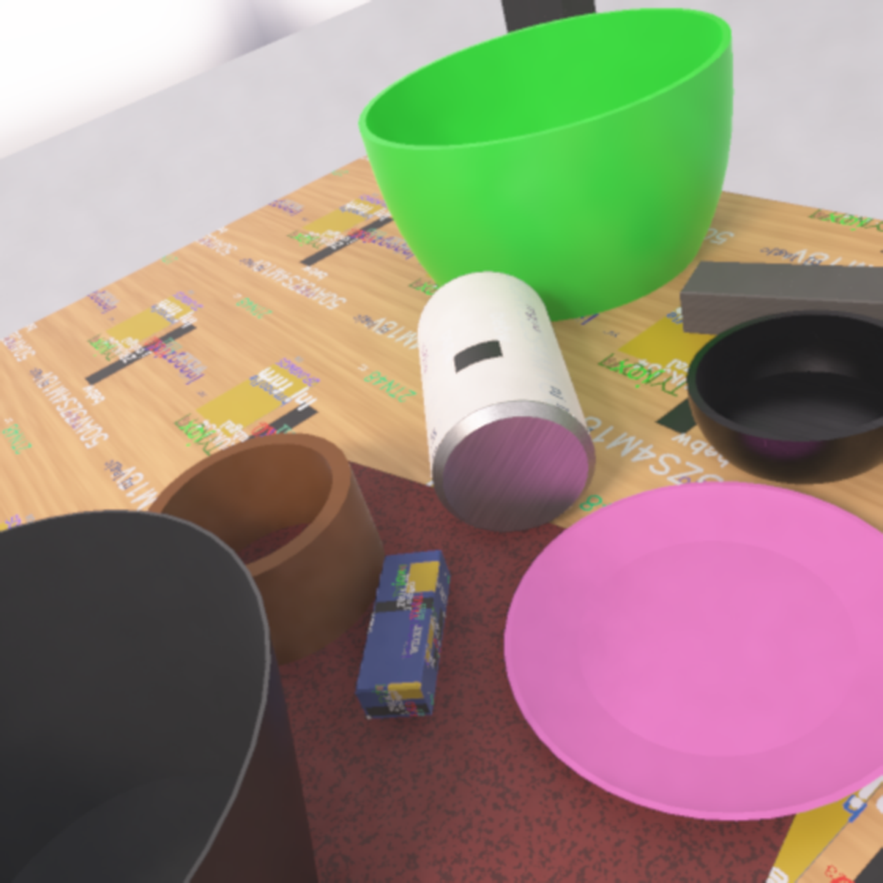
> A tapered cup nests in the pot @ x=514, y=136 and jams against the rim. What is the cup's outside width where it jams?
0.201 meters
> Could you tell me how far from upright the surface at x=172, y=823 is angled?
90 degrees
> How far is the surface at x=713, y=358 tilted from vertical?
6 degrees
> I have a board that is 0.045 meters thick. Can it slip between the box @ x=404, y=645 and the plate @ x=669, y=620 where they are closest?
no
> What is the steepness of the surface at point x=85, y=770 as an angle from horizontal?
76 degrees
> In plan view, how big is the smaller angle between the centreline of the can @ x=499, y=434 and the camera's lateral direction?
86 degrees
